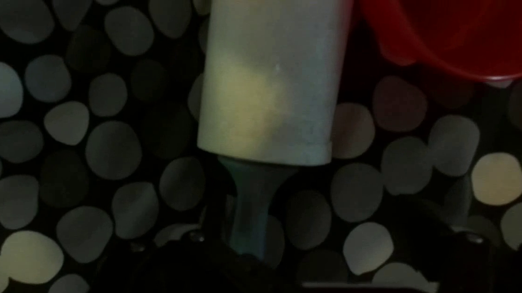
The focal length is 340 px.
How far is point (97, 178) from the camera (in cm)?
17.3
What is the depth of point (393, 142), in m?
0.18
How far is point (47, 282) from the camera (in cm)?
17.8
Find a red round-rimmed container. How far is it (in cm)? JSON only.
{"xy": [457, 37], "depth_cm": 16.1}
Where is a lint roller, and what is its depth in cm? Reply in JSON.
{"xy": [271, 93], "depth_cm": 13.3}
